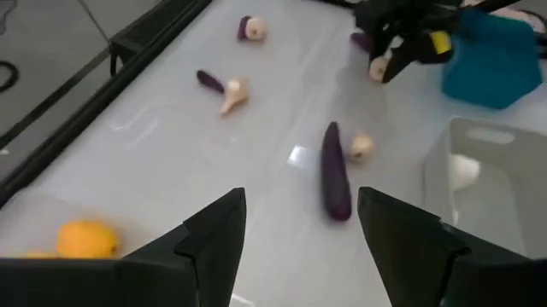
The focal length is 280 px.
Q: gripper has to go left to reach the small eggplant near (335,182)?
1. Yes
2. No
A: 2
Q: Along the approach direction, how far must the gripper still advance to reach the grey translucent bin near (497,209)?
1. 955 mm
2. 599 mm
3. 376 mm
4. 236 mm
A: 4
Q: lateral/vertical alignment correction for the grey translucent bin near (497,209)
1. right by 294 mm and down by 143 mm
2. right by 294 mm and up by 143 mm
3. left by 294 mm and down by 143 mm
4. left by 294 mm and up by 143 mm
A: 1
Q: What is the projected distance from the fingertips to the small eggplant near (335,182) along the approach direction?
1. 461 mm
2. 108 mm
3. 52 mm
4. 223 mm
A: 4
